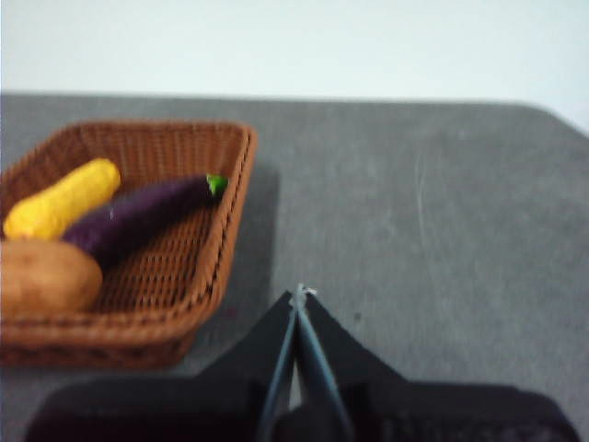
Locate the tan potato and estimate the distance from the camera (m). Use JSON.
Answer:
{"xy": [46, 276], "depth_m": 0.219}

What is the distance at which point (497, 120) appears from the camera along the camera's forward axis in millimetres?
653

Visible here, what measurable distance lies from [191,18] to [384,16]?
0.975 feet

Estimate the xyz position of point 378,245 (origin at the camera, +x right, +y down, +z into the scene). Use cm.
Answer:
(6.7, 2.3, 36.4)

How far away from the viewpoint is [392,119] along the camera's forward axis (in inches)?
25.18

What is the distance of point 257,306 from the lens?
296 millimetres

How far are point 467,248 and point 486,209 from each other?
78mm

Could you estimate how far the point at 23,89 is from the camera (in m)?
0.692

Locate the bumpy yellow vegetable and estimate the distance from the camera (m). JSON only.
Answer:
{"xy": [62, 198], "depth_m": 0.312}

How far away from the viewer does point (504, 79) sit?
70.5 centimetres

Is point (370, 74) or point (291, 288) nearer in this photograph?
point (291, 288)

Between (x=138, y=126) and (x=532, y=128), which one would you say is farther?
(x=532, y=128)

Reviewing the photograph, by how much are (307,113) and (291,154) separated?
0.156 metres

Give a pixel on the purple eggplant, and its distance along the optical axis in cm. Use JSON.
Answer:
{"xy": [142, 214], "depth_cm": 30.9}

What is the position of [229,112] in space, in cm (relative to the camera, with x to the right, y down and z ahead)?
(-11.1, -16.4, 63.8)

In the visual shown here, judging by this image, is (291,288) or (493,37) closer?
(291,288)

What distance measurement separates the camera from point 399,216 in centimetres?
40.3

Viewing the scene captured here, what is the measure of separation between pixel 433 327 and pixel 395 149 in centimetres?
30.5

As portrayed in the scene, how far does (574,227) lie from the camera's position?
397 mm

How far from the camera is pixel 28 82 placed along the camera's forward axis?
68.7cm

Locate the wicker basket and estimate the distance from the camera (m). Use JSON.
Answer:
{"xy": [185, 266], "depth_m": 0.317}
